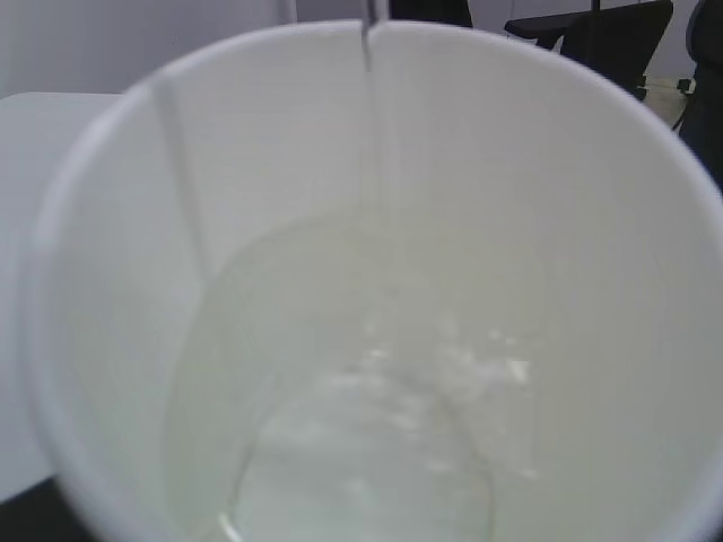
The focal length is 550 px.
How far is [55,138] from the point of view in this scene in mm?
587

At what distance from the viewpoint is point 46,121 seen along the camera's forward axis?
24.32 inches

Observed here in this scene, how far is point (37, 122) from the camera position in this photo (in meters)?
0.618

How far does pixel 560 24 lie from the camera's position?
102.2cm

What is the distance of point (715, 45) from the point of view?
36.7cm
